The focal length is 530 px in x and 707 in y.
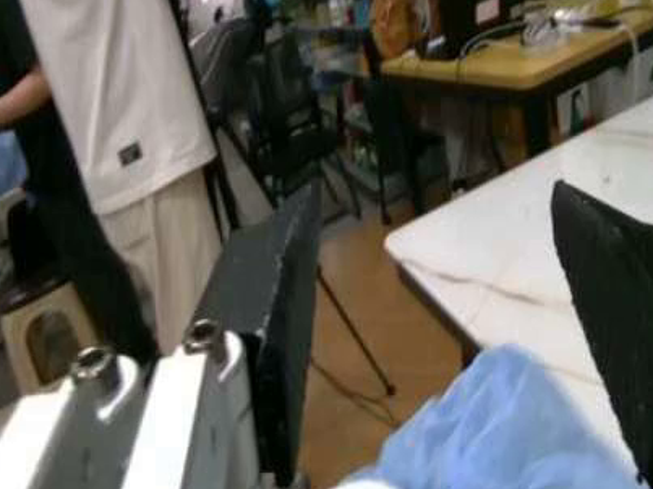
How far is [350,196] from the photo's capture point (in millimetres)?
3216

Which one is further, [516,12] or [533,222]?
[516,12]

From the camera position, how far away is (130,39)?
1156 mm

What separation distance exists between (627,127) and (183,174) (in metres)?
0.920

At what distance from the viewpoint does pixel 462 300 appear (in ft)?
1.961

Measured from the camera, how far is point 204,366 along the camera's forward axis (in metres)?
0.080

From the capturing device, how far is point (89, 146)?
1.200 m

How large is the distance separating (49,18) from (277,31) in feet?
10.632

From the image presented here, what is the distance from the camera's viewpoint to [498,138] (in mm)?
1997

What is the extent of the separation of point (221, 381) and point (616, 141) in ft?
2.795

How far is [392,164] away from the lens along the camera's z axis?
8.175ft

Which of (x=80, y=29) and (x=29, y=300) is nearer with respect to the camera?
(x=80, y=29)

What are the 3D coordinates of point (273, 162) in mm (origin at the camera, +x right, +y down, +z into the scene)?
(-312, -376, 3237)

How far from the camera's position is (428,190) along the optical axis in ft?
7.999

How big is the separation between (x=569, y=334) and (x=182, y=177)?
3.159 ft

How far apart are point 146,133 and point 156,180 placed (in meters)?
0.080

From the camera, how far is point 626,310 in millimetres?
94

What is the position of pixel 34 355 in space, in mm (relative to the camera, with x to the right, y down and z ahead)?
(-1192, 340, 2314)

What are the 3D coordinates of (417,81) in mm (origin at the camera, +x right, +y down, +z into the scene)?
(346, -461, 1940)

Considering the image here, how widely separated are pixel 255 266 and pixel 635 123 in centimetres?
88.4

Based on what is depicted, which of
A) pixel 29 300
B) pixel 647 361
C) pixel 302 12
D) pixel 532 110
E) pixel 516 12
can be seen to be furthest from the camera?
pixel 302 12

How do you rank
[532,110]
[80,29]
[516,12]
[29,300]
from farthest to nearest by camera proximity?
[29,300] → [516,12] → [532,110] → [80,29]

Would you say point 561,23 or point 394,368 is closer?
point 561,23
